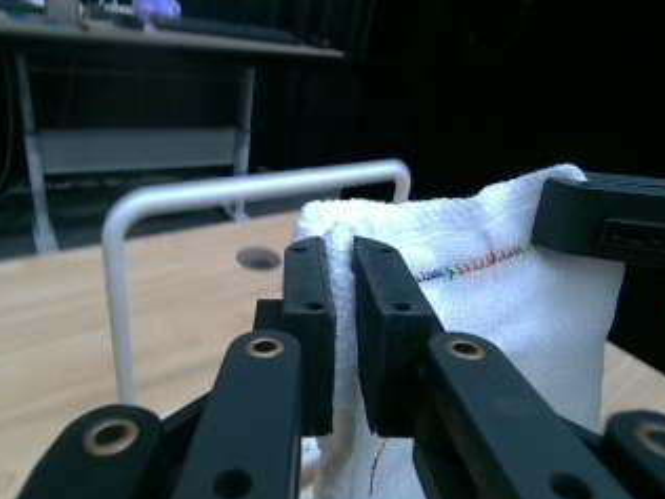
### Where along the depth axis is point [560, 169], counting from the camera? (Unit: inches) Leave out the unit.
6.1

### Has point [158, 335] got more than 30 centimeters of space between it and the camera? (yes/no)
Yes

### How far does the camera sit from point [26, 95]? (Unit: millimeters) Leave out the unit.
1281

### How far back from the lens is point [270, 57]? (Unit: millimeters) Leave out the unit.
1160

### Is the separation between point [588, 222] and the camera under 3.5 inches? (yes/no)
No

